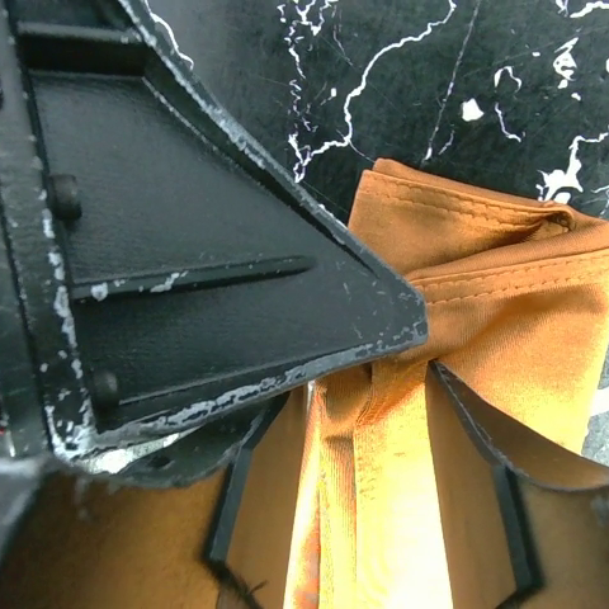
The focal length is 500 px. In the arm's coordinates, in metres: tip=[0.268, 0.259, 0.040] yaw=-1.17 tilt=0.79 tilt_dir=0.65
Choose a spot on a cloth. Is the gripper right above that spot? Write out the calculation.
Cloth: pixel (517, 275)
Going straight down, the gripper lands at: (386, 355)
Offset right in the picture ≈ 0.043 m
Offset up in the picture ≈ 0.030 m
Picture right, in the arm's axes = (cos(yaw), sin(yaw)) = (cos(-1.17), sin(-1.17)) = (0.390, -0.921)
Picture up, in the arm's axes = (-sin(yaw), cos(yaw)) = (0.921, 0.390)
Move = offset right × picture right + offset up × picture up = 0.043 × (0.390, -0.921) + 0.030 × (0.921, 0.390) = (0.044, -0.028) m
Goal = tip + move = (0.268, 0.259) + (0.044, -0.028) = (0.312, 0.231) m
Distance to move = √(0.044² + (-0.028)²) = 0.052 m
Lined up (within 0.02 m)? 0.052 ≥ 0.02, so no
